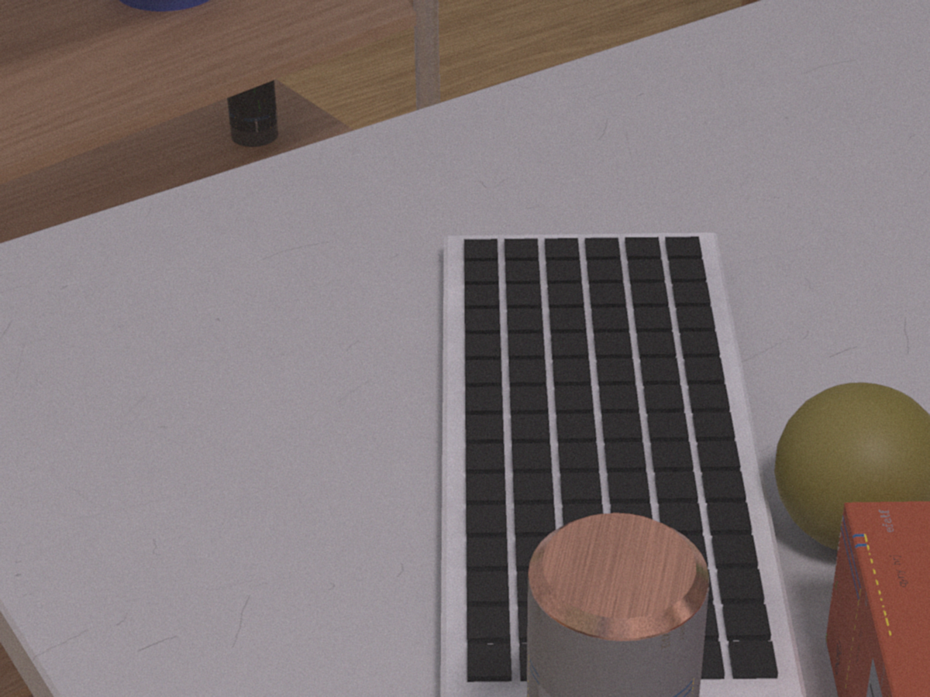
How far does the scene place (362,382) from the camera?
0.86m

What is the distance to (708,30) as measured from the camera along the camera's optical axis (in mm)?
1127

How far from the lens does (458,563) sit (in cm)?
75.0

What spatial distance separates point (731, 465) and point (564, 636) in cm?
24.3

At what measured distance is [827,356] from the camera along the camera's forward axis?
87.6 cm

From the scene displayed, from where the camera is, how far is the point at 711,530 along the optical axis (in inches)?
29.91

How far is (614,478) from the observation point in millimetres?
785

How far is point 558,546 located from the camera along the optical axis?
22.87 inches

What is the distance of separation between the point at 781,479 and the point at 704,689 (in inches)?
3.91

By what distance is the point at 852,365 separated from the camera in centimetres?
87.1

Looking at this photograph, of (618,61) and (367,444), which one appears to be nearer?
(367,444)

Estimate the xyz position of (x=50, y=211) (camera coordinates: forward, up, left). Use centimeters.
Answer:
(167.2, 11.7, 35.3)

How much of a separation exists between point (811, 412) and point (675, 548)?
18.8cm

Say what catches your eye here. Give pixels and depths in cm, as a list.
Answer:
- keyboard (596, 429): 81.5 cm

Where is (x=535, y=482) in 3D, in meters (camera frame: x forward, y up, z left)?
(0.783, -0.054, -0.028)

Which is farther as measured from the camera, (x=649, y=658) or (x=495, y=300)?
(x=495, y=300)

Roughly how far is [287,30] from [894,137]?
2.226ft

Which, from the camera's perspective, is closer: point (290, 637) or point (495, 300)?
point (290, 637)
